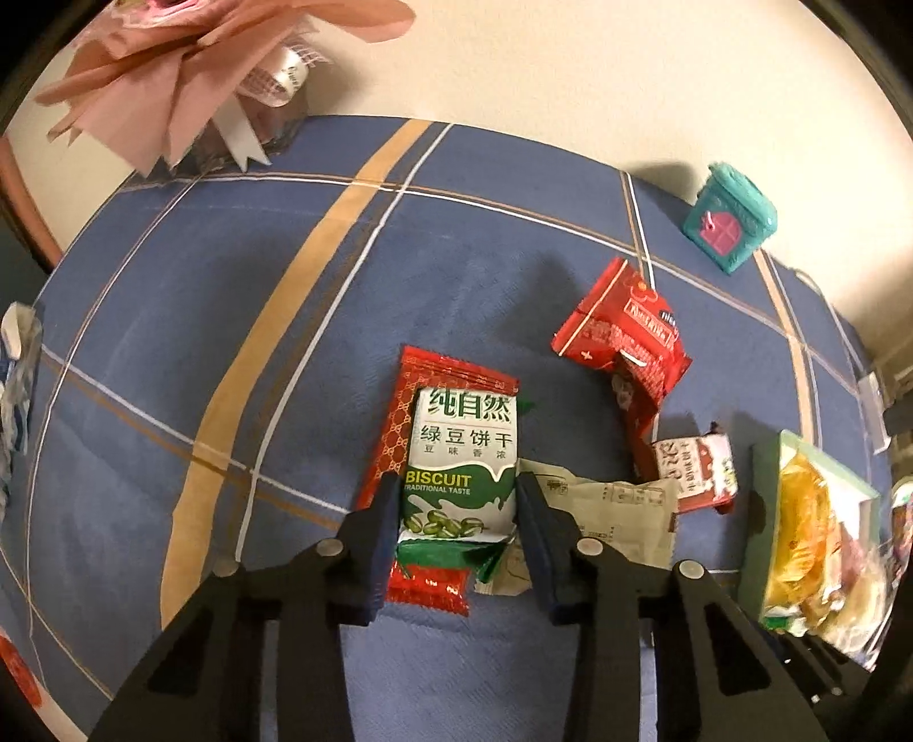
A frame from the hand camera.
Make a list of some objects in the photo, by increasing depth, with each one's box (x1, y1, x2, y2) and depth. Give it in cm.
beige snack packet: [475, 458, 681, 596]; 12.8 cm
red snack packet: [355, 346, 519, 615]; 13.1 cm
red white candy wrapper: [653, 433, 737, 514]; 15.1 cm
red snack packet: [551, 257, 692, 480]; 15.2 cm

